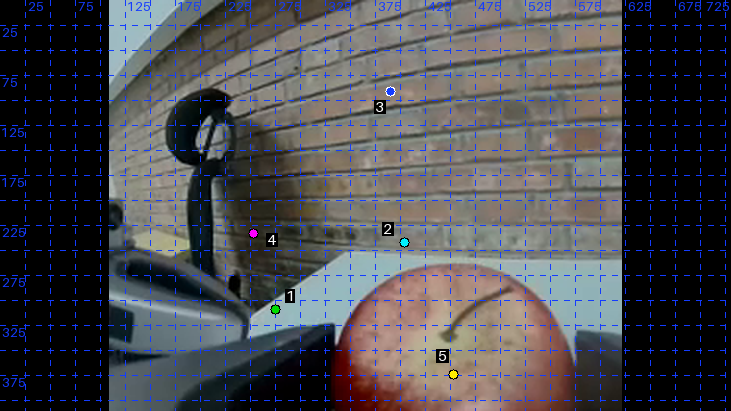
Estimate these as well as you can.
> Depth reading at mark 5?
approximately 0.05 meters
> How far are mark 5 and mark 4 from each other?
approximately 0.88 meters
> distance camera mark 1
approximately 0.49 meters
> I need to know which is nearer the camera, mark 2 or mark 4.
mark 2
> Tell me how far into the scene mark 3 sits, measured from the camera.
approximately 0.52 meters
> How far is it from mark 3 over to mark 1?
approximately 0.41 meters
